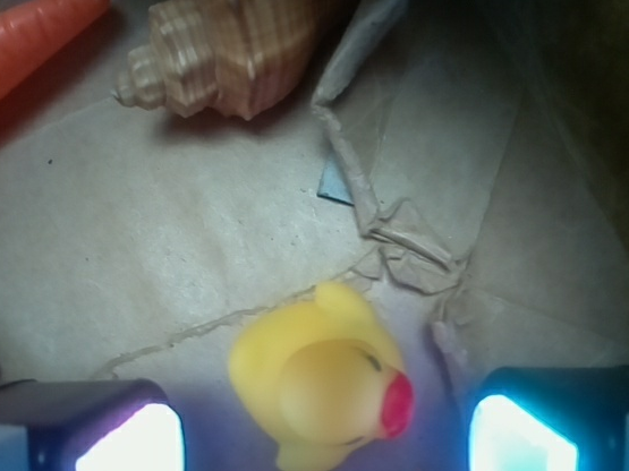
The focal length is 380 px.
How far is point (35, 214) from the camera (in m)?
0.086
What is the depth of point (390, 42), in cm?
8.7
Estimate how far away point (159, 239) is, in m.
0.086
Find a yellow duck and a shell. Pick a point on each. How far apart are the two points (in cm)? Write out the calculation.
Yellow duck: pixel (319, 371), depth ≈ 5.9 cm
Shell: pixel (228, 54), depth ≈ 6.8 cm
Difference in the image plane ≈ 5.9 cm
Depth difference = 6.8 - 5.9 = 0.9 cm
Straight-line distance = √(difference in the image plane² + depth difference²) = √(5.9² + 0.9²) = 6.0 cm
